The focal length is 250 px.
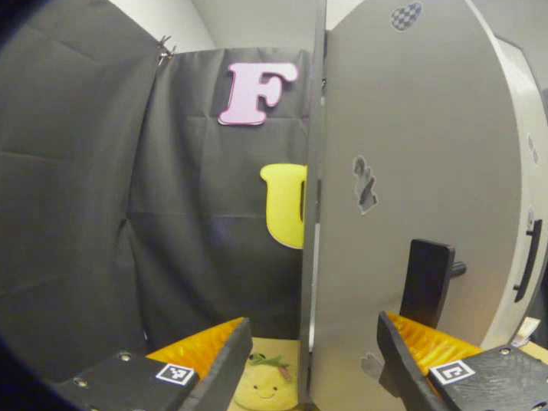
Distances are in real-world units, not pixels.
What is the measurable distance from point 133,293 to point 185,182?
0.586m

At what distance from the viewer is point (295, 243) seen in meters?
0.927

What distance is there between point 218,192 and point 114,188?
449 mm

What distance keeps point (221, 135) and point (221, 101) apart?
191 mm

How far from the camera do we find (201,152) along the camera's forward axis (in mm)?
979

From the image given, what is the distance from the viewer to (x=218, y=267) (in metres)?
0.960

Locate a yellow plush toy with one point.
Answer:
(267, 384)

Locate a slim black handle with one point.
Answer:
(530, 261)

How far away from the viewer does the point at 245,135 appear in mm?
977

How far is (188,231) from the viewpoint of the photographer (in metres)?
0.962

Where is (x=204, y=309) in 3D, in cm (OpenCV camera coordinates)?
(-32.5, 51.7, 96.9)

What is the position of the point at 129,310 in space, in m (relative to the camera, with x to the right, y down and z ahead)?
(-0.636, 0.502, 0.818)

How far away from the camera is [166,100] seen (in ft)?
3.218

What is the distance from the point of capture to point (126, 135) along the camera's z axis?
89.5 centimetres

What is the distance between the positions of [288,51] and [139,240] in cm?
121.7

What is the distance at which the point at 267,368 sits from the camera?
1.825ft
